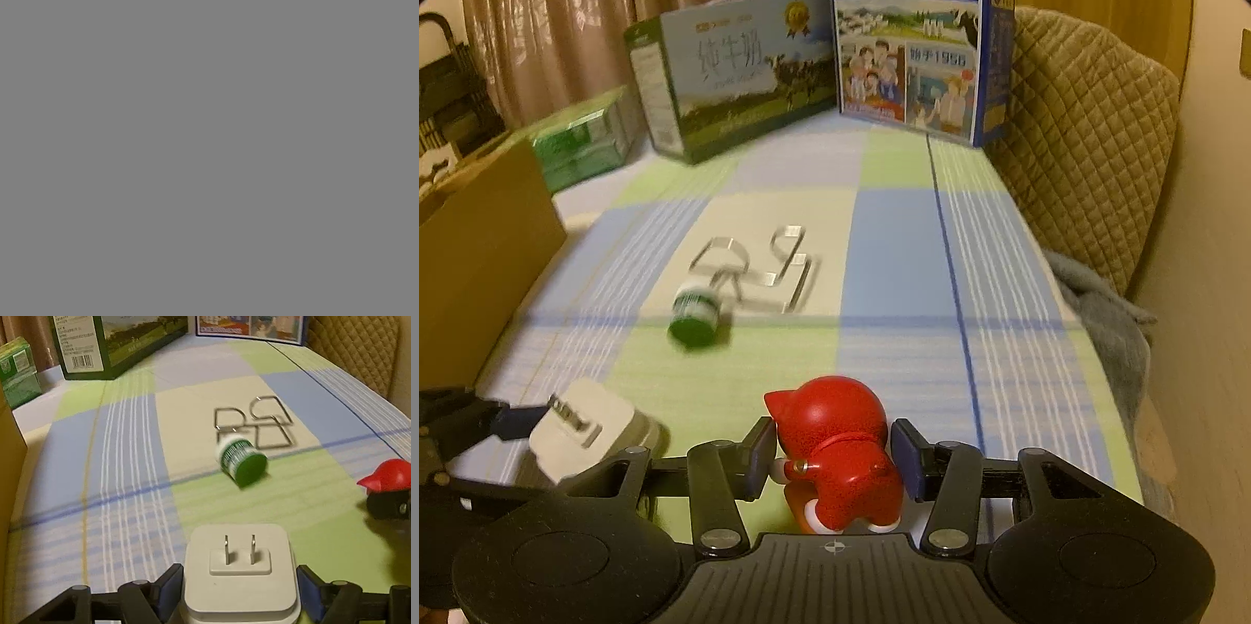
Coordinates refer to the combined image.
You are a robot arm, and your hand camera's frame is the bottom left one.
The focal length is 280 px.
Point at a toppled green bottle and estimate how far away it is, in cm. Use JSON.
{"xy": [243, 461], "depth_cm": 20.7}
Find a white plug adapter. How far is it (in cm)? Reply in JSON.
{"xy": [240, 575], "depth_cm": 13.3}
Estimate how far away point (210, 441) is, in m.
0.263
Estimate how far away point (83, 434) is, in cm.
27.6
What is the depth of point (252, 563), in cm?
13.5
